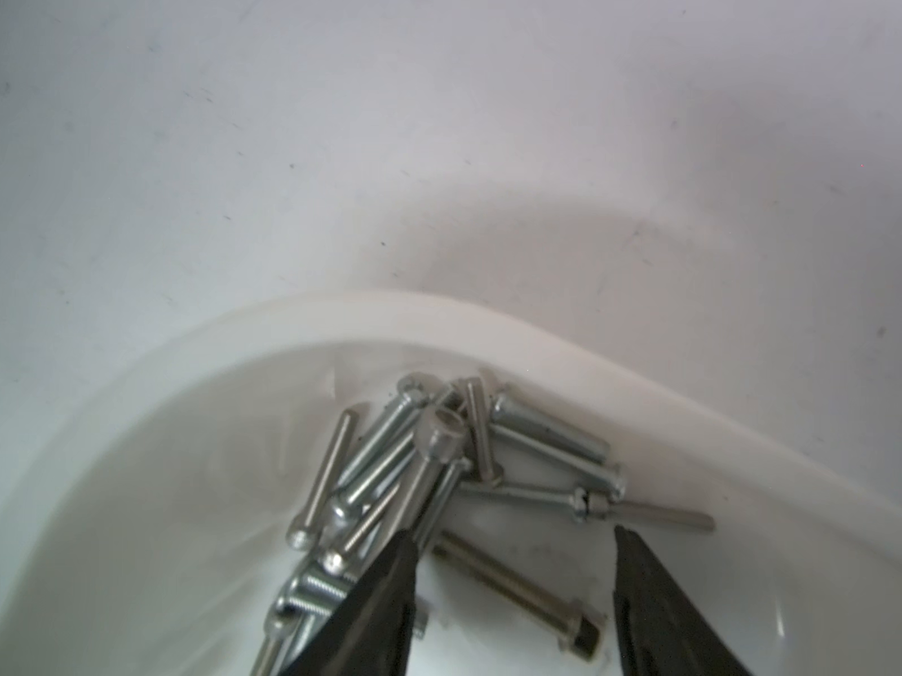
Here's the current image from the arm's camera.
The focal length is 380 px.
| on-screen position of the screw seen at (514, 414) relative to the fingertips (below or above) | above |
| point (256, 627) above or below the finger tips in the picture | below |
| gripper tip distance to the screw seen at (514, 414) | 1.3 inches |
